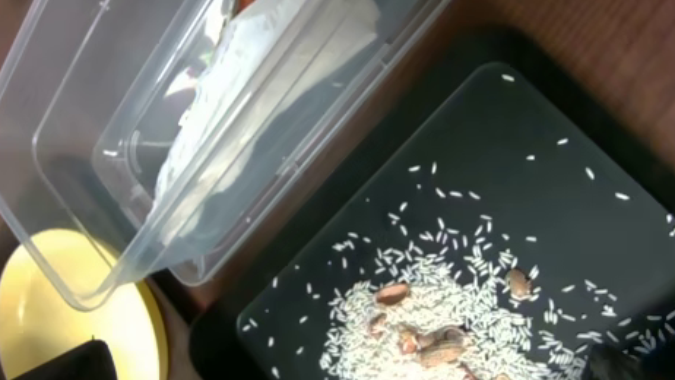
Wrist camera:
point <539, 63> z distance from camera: 24.4 cm
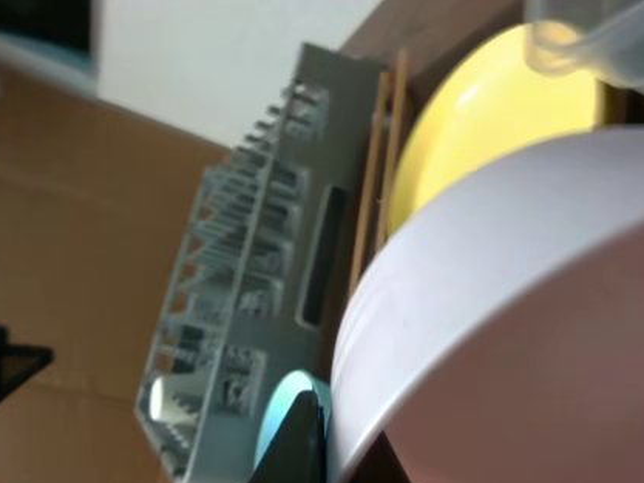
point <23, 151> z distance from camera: 101.6 cm
